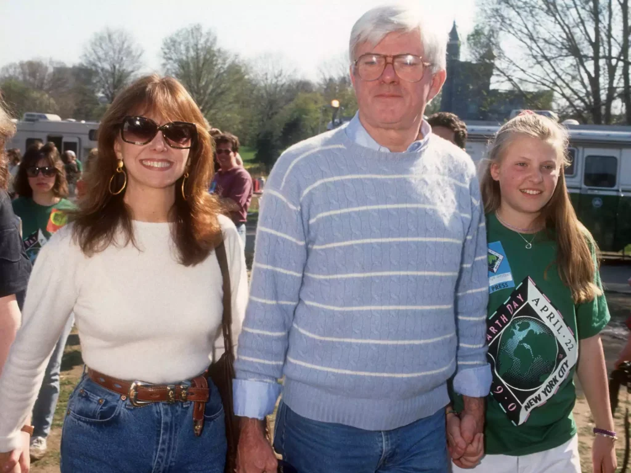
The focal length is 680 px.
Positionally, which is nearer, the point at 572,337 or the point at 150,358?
the point at 150,358

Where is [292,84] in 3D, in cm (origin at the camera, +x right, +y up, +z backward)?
(-203, 1342, -5944)

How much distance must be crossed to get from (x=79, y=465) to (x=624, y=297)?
970 cm

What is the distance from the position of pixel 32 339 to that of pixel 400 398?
108 cm

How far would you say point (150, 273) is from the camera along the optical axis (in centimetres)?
204

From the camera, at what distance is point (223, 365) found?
2145 millimetres

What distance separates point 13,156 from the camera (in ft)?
29.3

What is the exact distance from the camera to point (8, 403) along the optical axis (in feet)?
6.52

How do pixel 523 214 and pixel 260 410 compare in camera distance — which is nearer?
pixel 260 410

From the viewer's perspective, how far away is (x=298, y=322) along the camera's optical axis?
1942 mm

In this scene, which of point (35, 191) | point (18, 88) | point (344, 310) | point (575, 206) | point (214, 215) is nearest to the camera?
point (344, 310)

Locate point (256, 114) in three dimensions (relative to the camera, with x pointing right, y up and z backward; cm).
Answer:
(-469, 965, -5331)

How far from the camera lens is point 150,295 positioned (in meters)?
2.01

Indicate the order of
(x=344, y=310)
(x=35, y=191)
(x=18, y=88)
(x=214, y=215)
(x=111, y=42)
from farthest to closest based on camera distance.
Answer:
(x=111, y=42)
(x=18, y=88)
(x=35, y=191)
(x=214, y=215)
(x=344, y=310)

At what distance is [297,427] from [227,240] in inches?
25.4

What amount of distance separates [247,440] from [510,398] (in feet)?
3.06

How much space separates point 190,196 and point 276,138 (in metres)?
43.4

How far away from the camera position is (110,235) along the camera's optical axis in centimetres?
202

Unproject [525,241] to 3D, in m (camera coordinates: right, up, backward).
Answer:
(0.75, -0.02, -2.41)

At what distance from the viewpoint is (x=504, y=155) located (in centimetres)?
248

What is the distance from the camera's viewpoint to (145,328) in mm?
1981

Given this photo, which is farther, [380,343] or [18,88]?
[18,88]

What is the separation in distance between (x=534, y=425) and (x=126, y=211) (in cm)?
152
